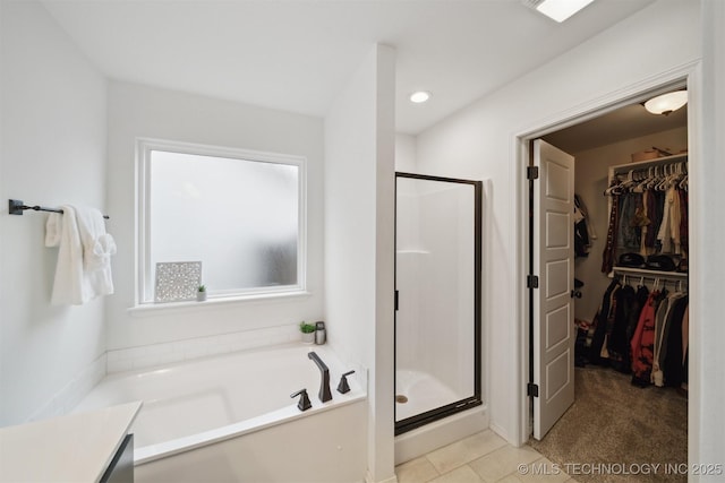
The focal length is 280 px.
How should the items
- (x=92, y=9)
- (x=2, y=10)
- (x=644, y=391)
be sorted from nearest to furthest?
(x=2, y=10), (x=92, y=9), (x=644, y=391)

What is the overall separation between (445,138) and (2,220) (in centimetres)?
262

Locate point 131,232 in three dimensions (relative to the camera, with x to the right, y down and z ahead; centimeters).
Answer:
(-156, -6, 188)

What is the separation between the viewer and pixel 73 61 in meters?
1.46

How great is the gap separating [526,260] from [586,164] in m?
2.50

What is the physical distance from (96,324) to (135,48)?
1646 millimetres

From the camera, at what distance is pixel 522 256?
5.92 ft

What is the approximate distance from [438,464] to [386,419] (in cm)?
51

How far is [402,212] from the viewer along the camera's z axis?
2275mm

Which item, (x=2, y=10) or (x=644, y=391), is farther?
(x=644, y=391)

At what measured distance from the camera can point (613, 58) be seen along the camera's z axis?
1.36m

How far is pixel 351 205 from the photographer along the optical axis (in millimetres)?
1794

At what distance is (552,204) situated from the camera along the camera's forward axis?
1933mm

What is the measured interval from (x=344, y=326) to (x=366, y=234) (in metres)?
0.75

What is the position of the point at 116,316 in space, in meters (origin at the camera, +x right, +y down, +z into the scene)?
(-1.65, 0.50, 1.85)

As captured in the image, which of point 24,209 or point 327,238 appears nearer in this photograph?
point 24,209

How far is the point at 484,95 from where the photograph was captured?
2020mm

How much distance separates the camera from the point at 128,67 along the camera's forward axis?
170 cm

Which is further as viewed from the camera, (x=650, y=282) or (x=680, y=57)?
(x=650, y=282)

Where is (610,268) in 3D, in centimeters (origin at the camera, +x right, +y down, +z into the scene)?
(268, 29, 299)

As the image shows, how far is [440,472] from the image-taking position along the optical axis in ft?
5.29

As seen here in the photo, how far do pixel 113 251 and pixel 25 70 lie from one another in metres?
0.86

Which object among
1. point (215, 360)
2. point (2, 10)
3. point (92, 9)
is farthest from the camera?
point (215, 360)
